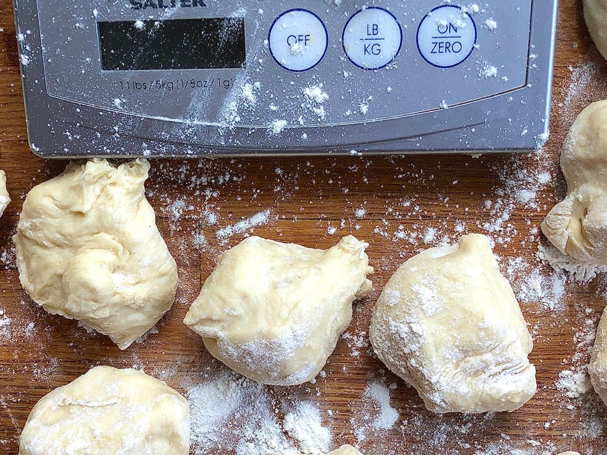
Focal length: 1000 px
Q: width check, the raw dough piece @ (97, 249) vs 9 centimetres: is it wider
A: no
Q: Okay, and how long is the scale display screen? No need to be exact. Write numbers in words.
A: five centimetres
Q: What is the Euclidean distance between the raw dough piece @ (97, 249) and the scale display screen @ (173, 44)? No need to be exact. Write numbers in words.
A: eight centimetres
